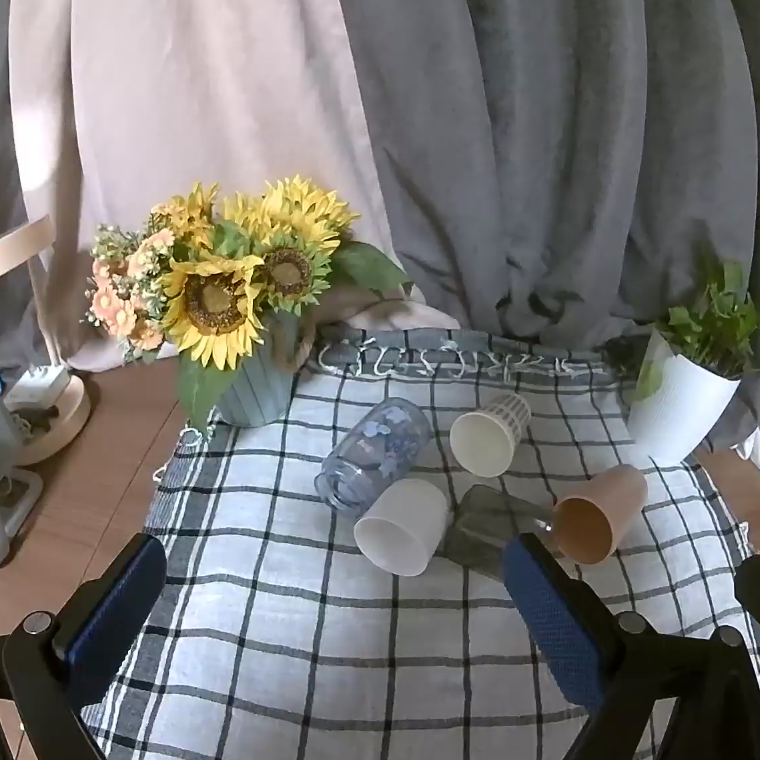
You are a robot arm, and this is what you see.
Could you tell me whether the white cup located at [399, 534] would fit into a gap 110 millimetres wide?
Yes
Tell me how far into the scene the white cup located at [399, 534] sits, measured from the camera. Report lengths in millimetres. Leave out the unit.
306
